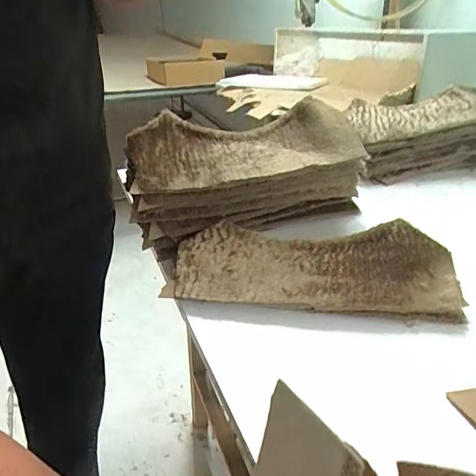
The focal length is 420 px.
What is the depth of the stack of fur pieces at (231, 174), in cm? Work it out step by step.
Opposite edges: (130, 213), (364, 147)
True size ≈ 36.9 cm
Size in the image = √((364 − 130)² + (213 − 147)²) = 243 px
Depth = focal length × true size / size in the image = 420 × 36.9 / 243 = 63.8 cm
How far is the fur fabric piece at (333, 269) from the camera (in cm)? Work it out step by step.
Opposite edges: (176, 256), (457, 275)
True size ≈ 35.7 cm
Size in the image = √((457 − 176)² + (275 − 256)²) = 282 px
Depth = focal length × true size / size in the image = 420 × 35.7 / 282 = 53.2 cm
